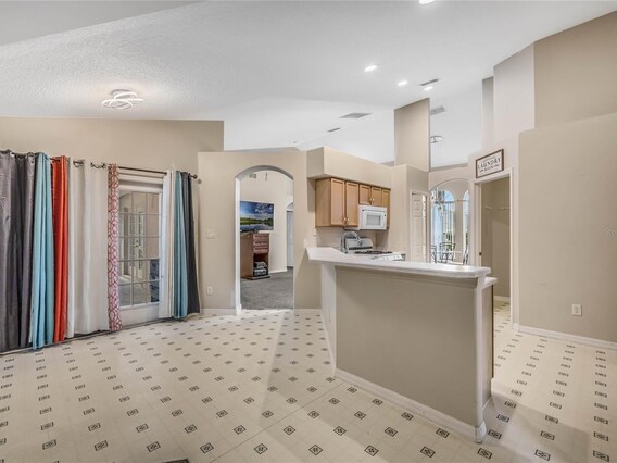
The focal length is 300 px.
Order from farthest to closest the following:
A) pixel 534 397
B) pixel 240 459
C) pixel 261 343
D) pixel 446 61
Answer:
pixel 446 61 → pixel 261 343 → pixel 534 397 → pixel 240 459

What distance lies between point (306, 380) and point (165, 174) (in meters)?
3.24

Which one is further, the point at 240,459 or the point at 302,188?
the point at 302,188

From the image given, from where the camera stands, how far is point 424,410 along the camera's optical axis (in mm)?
2015

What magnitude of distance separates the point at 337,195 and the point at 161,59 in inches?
114

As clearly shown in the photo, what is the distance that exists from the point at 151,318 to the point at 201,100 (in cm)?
298

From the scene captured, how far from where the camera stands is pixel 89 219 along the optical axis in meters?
3.49

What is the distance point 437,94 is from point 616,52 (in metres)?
2.20

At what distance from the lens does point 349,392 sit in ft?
7.59

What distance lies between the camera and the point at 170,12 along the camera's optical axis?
218cm

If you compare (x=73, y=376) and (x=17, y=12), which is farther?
(x=73, y=376)

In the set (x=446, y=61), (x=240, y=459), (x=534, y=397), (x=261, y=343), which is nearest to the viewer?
(x=240, y=459)

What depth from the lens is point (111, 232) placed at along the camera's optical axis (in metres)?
3.66

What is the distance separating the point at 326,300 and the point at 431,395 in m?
1.64

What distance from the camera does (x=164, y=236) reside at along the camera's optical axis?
4133 mm

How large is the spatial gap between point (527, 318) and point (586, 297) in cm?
62

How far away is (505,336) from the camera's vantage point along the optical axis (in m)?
3.66

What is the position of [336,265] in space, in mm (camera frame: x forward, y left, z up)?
(2507, -222, -281)

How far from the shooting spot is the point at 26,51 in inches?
86.7

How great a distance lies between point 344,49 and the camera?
10.6 feet

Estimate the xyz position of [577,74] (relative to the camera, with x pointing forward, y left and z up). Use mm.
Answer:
(3591, -3047, 1785)

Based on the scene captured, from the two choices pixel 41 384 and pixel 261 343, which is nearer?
pixel 41 384

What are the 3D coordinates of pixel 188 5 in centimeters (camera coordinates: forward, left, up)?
(216, 87, 163)
